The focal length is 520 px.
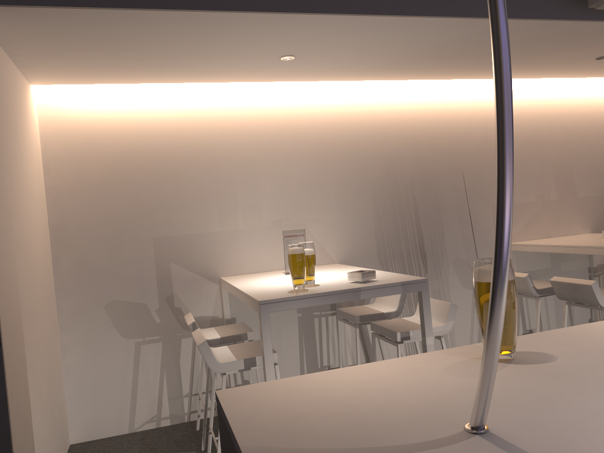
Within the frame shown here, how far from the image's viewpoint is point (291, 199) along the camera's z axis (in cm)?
435

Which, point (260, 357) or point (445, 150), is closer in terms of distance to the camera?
point (260, 357)

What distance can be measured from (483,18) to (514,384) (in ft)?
8.73

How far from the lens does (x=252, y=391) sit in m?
1.23

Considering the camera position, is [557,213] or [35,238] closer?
[35,238]

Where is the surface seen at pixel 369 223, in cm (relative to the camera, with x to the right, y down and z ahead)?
(59, -3, 454)

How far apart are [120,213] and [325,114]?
1.86 meters

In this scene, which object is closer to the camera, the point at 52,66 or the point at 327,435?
the point at 327,435

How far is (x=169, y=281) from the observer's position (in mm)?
4058

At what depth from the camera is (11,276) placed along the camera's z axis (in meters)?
2.67

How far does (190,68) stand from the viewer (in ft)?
11.8

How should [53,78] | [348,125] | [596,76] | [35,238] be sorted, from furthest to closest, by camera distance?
[596,76]
[348,125]
[53,78]
[35,238]

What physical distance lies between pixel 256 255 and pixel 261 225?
25 cm

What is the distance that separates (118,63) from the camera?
3.37 meters

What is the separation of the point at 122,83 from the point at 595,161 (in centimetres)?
451

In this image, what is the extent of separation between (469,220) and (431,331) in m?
2.08

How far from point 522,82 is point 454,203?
140 centimetres

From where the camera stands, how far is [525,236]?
5.00 meters

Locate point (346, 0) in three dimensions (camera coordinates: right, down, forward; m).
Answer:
(0.25, -1.25, 2.89)

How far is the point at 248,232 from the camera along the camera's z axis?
424 cm

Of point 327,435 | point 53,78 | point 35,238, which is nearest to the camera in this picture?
point 327,435

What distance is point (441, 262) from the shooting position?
4737 mm

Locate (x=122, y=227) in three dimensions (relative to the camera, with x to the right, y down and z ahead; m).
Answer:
(-1.36, 0.01, 3.96)
